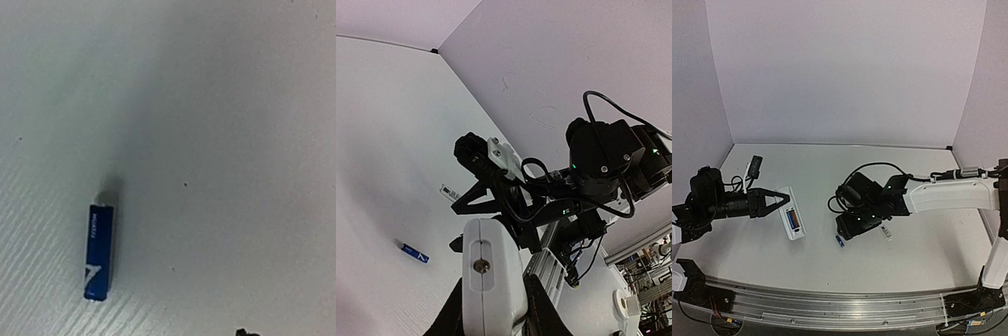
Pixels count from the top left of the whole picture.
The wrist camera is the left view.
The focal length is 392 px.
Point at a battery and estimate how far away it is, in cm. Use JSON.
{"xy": [98, 252], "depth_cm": 16.5}
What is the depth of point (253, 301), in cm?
16.5
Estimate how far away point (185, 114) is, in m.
0.171
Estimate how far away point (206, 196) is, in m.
0.169
